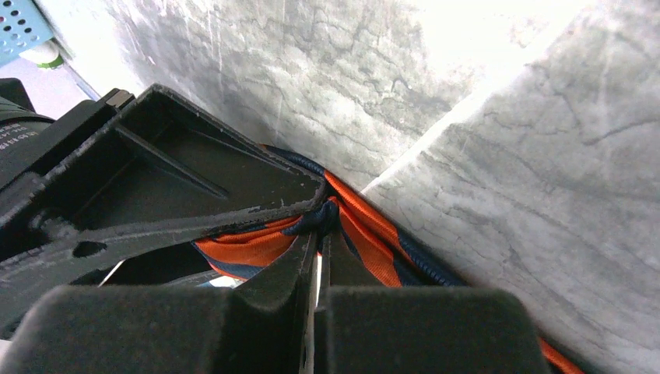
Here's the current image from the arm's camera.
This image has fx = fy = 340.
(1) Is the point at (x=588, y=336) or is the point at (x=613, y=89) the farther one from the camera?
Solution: point at (x=588, y=336)
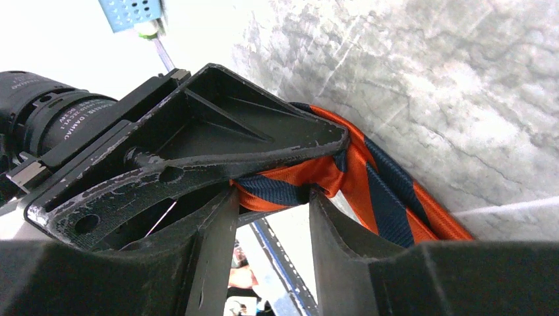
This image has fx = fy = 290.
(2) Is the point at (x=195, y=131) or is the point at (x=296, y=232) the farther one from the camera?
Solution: point at (x=296, y=232)
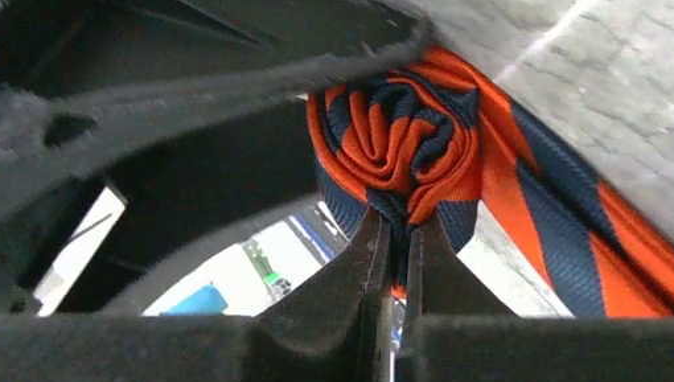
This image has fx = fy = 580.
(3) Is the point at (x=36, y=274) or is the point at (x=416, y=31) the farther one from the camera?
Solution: point at (x=36, y=274)
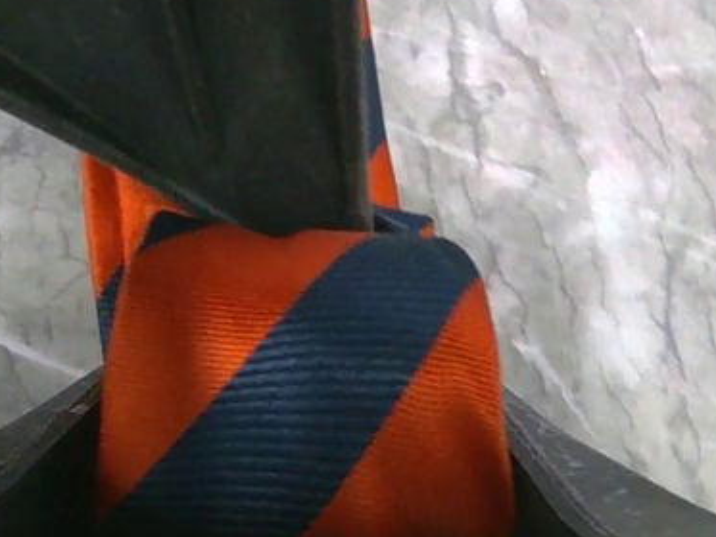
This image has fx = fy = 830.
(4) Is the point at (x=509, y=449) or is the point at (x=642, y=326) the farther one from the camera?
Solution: point at (x=642, y=326)
